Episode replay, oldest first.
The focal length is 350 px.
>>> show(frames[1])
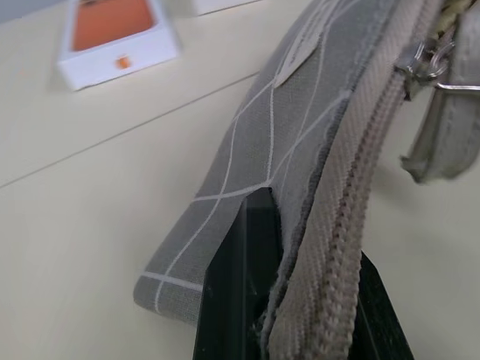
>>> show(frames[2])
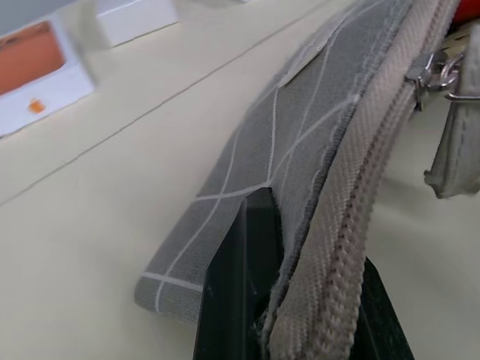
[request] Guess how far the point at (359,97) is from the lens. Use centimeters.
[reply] Approximately 7.0 cm.
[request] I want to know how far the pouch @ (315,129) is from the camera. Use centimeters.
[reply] Approximately 8.0 cm.
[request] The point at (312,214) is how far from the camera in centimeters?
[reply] Approximately 6.4 cm.
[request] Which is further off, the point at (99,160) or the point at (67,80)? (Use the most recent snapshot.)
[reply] The point at (67,80).
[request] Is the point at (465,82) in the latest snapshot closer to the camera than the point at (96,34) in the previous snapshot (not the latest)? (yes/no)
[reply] Yes.
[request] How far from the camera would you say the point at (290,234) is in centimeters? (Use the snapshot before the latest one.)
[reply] Approximately 6.5 cm.
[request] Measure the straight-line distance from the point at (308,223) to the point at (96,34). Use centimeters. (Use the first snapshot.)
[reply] Approximately 31.3 cm.
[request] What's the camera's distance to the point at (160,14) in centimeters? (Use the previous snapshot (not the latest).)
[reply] Approximately 31.0 cm.
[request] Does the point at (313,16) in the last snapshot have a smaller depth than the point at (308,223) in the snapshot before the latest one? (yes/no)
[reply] No.
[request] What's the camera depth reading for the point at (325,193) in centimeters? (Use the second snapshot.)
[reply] Approximately 6.3 cm.
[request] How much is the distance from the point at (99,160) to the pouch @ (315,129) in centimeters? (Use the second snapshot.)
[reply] Approximately 19.5 cm.
